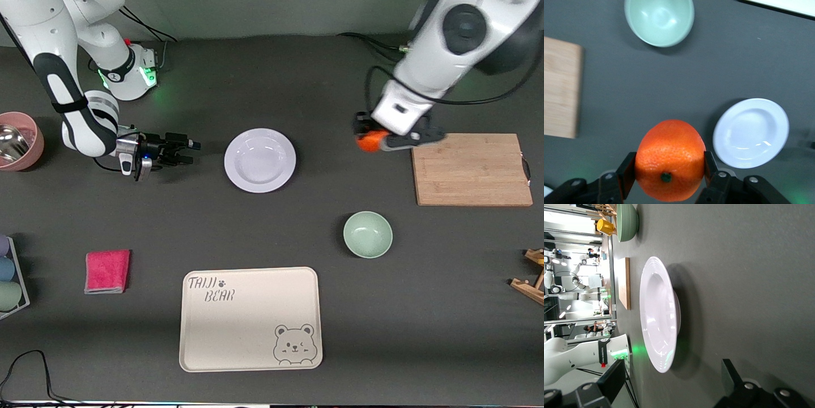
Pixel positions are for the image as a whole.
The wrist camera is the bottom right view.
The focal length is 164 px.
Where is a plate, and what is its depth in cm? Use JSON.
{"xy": [659, 314], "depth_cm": 36.7}
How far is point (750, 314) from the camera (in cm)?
15.6
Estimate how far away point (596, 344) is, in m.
0.793
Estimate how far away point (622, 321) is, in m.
1.059
